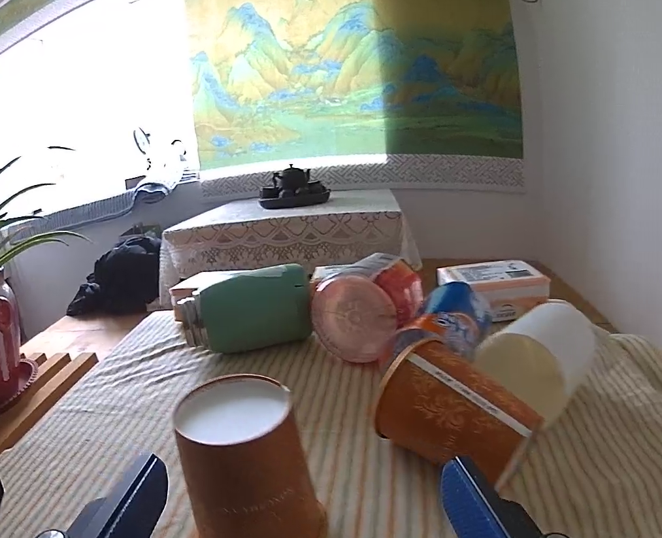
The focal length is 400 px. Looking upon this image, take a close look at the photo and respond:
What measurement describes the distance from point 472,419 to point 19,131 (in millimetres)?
3041

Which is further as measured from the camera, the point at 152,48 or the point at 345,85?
the point at 152,48

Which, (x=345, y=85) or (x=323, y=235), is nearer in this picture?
(x=323, y=235)

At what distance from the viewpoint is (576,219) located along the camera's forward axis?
4.503 feet

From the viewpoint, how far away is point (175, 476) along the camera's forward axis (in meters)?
0.223

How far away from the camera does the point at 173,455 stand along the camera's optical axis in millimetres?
244

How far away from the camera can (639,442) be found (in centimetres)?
21.0

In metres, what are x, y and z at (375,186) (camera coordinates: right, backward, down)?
(0.197, -1.759, -0.368)

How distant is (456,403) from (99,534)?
186mm

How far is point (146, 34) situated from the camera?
1766mm

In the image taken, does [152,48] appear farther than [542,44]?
Yes

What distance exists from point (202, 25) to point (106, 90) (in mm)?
790

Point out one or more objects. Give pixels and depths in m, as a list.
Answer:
- orange patterned paper cup (249,477): 0.142 m

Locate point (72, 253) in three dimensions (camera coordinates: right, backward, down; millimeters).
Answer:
(-1454, -1967, -154)

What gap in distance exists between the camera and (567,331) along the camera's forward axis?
0.826 ft

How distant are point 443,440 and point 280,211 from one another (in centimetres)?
112.0

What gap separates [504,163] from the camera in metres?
1.665

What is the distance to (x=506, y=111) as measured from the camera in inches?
62.70
